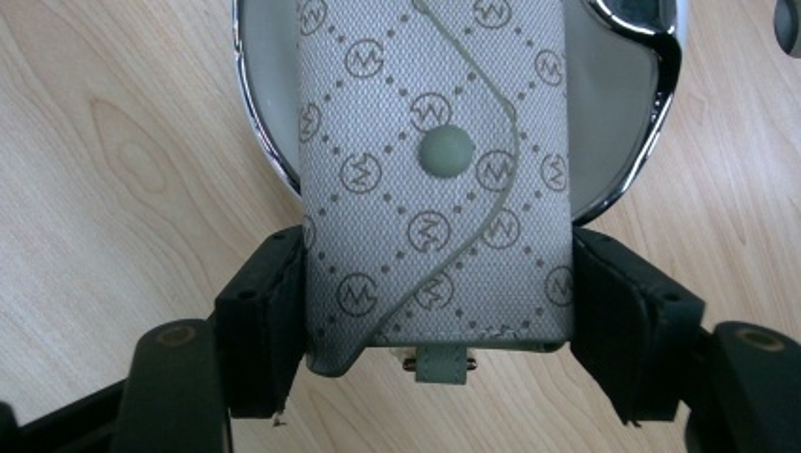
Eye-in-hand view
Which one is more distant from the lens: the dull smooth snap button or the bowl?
The bowl

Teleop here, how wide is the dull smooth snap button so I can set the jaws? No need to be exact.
Approx. 1 cm

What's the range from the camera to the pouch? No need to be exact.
Approx. 8 cm

